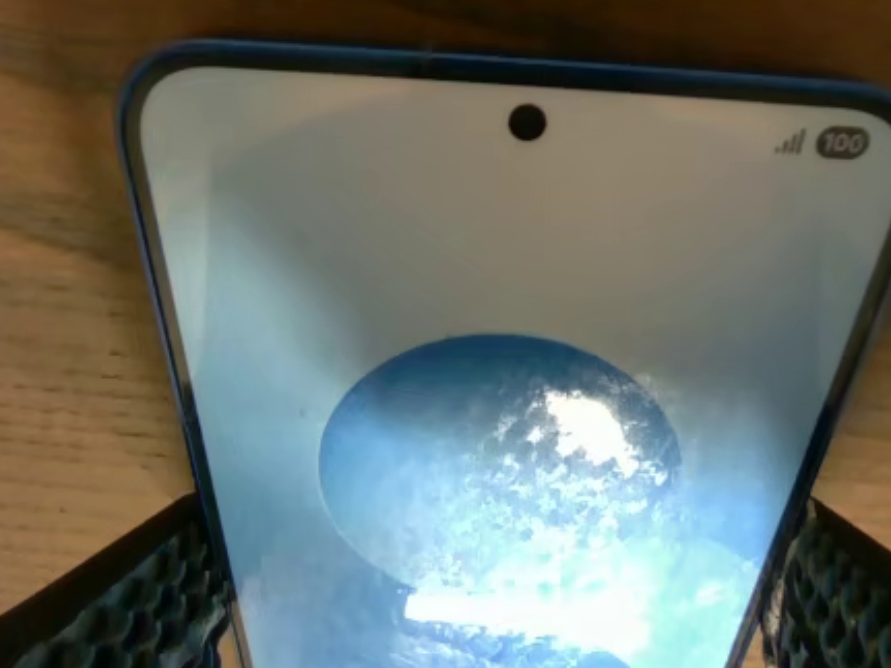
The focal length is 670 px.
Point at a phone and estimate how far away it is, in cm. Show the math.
Pixel: (519, 267)
Edge pixels: (170, 355), (861, 355)
Size in the image = 861 − 170 = 691 px
Actual size ≈ 7.8 cm
Distance = focal length × actual size / size in the image = 670 × 7.8 / 691 = 7.6 cm
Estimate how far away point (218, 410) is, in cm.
7.7
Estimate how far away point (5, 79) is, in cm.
6.7
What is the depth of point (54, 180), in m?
0.072
